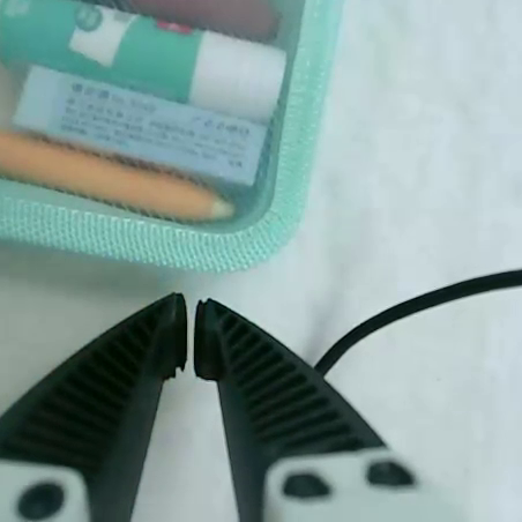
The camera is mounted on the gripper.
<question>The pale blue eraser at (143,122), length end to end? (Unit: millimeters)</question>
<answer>It's 76mm long.</answer>
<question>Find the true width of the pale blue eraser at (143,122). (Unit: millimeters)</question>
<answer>21mm</answer>
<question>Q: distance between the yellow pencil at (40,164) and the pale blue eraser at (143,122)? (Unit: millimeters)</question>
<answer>Roughly 34mm.</answer>
